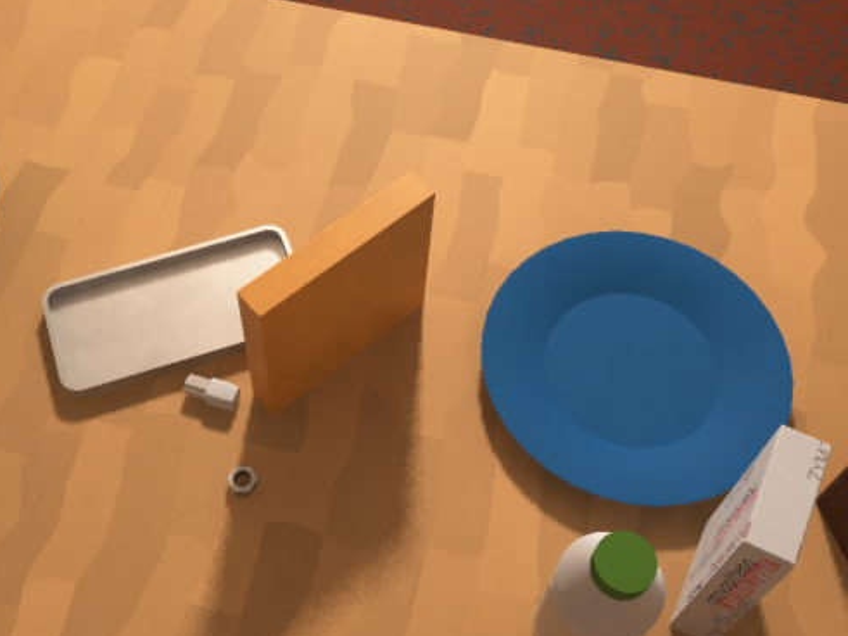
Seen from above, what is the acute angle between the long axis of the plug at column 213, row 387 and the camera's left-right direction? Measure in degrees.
~17 deg.
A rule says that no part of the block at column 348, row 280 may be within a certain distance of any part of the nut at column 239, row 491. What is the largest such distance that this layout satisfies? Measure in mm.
~39mm.
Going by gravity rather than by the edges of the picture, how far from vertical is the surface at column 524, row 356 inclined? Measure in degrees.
~71 deg.
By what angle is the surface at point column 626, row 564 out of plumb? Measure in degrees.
~90 deg.
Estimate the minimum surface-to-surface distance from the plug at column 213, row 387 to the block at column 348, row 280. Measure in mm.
~8mm.
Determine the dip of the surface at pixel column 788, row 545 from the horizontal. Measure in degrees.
~0 deg.
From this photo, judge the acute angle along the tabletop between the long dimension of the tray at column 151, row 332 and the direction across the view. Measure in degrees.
~21 deg.
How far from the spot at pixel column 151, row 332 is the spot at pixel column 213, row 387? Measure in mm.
~64mm.
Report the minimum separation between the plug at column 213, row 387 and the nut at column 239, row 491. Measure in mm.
~40mm.
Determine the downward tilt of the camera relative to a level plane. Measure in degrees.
~60 deg.
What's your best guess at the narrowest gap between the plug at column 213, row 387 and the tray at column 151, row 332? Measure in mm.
~9mm.
